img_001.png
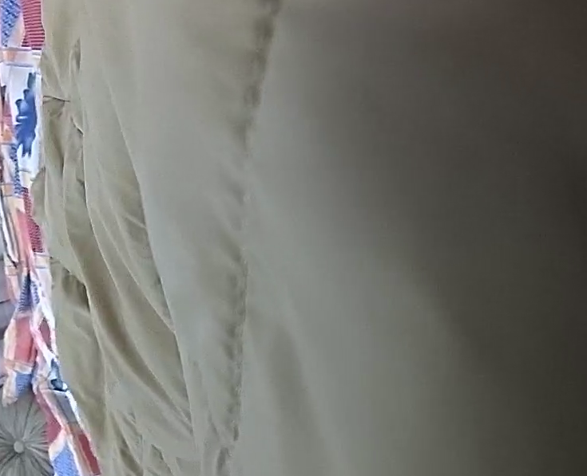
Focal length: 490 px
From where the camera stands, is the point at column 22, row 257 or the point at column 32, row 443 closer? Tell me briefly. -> Looks like the point at column 22, row 257.
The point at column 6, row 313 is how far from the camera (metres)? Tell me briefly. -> 1.220 m, roughly.
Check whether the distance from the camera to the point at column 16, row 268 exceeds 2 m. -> no
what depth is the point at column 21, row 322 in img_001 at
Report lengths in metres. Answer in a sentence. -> The depth is 0.957 m.
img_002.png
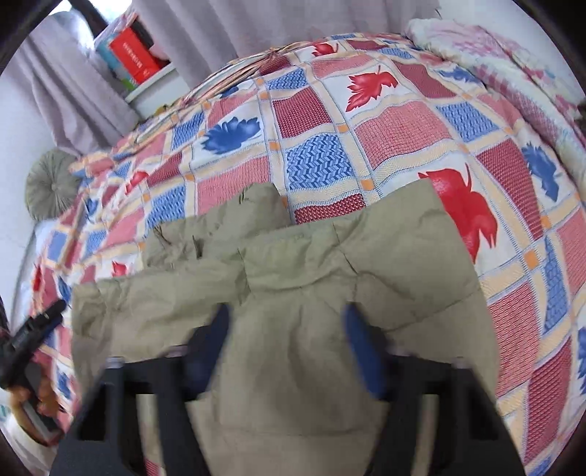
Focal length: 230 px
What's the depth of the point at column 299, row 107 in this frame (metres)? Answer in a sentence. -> I'd estimate 0.370 m.
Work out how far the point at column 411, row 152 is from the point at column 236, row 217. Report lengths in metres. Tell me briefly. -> Best guess: 0.238 m.
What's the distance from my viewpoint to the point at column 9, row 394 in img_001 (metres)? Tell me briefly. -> Somewhere near 1.049 m.
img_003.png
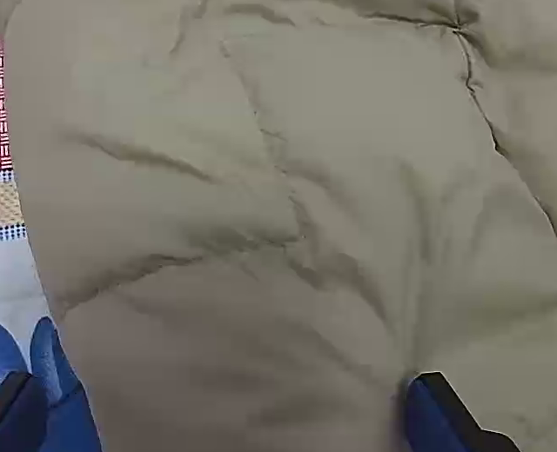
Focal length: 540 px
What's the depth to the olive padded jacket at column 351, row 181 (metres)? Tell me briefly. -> 0.129 m, roughly.
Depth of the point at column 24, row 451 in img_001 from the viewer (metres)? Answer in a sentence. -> I'd estimate 1.082 m.
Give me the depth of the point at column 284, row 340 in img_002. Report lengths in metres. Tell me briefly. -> Roughly 0.174 m.
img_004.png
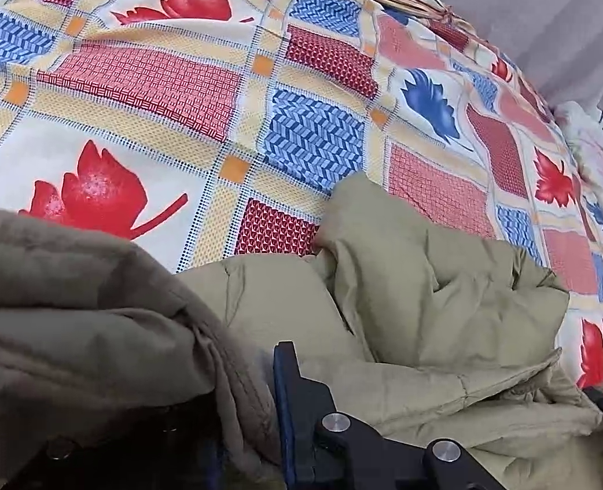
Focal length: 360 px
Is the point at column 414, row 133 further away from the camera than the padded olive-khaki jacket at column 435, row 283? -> yes
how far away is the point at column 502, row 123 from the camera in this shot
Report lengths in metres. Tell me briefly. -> Around 0.490 m.
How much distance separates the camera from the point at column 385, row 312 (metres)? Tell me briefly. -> Somewhere near 0.196 m.
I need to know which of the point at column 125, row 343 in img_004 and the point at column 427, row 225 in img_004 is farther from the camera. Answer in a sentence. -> I'd go with the point at column 427, row 225 in img_004.
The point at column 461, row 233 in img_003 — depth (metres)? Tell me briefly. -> Close to 0.134 m.
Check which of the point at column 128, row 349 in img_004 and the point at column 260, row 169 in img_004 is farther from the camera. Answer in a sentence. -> The point at column 260, row 169 in img_004 is the more distant one.
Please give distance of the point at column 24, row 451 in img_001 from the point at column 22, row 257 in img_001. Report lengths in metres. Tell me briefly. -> 0.580 m
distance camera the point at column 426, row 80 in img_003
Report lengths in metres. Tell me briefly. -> Around 0.147 m.
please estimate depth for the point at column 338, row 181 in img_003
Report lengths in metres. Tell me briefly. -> 0.128 m, roughly.
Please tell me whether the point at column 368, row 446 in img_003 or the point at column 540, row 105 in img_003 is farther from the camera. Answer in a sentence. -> I think the point at column 540, row 105 in img_003.
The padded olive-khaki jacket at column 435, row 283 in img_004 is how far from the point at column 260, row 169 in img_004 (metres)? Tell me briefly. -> 0.142 m
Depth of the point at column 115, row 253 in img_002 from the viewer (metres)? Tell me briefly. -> About 0.385 m.
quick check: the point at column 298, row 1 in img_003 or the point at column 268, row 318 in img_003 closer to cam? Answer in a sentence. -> The point at column 268, row 318 in img_003 is nearer the lens.
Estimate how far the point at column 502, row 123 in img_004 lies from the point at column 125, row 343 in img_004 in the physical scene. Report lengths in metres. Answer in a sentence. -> I'd say 0.601 m.
